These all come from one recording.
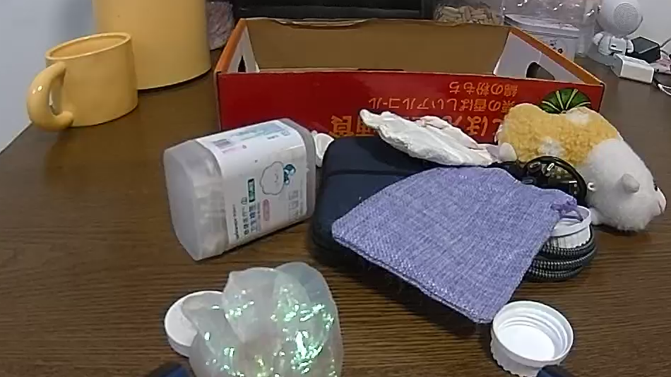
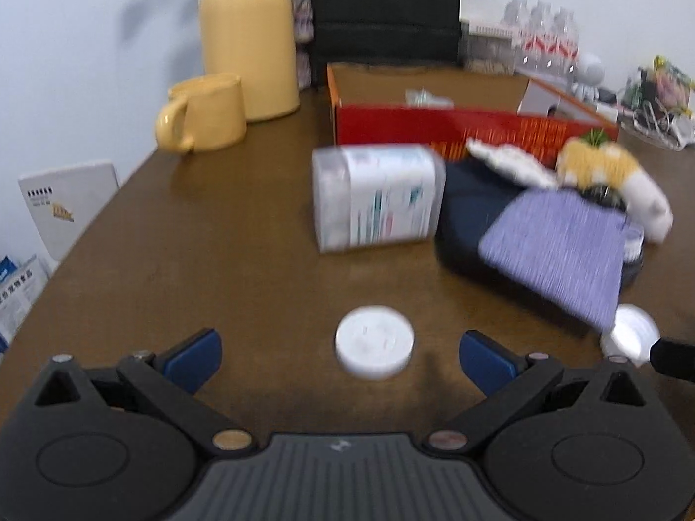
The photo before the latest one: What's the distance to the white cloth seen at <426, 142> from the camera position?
34.2 centimetres.

